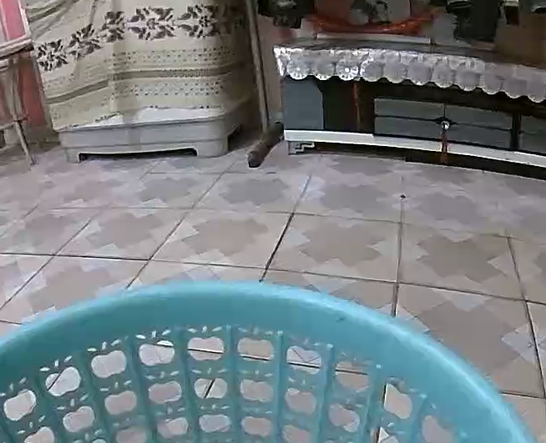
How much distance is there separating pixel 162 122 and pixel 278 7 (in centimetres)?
63.4

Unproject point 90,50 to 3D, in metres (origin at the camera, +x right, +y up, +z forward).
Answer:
(-0.654, 0.682, 1.806)

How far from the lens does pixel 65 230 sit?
1476mm

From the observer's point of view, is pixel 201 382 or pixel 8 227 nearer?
pixel 201 382

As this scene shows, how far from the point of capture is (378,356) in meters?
0.20

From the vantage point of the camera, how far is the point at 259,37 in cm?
194.9

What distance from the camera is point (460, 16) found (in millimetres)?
1521

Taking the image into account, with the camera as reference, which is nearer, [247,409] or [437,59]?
[247,409]

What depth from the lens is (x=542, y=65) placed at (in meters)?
1.64

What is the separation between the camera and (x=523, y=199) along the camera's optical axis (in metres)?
1.54

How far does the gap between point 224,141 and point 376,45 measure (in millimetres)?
677

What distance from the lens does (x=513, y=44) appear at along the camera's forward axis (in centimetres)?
178.0

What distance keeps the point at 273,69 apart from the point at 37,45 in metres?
0.94

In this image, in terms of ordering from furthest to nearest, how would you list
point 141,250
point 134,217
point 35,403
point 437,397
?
point 134,217 → point 141,250 → point 35,403 → point 437,397

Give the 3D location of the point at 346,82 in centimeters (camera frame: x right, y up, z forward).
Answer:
(26.8, 50.2, 178.0)

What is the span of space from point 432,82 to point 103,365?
1686 millimetres

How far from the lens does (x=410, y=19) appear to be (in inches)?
75.76

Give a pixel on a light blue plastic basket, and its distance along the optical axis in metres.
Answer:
[487,402], 0.158 metres
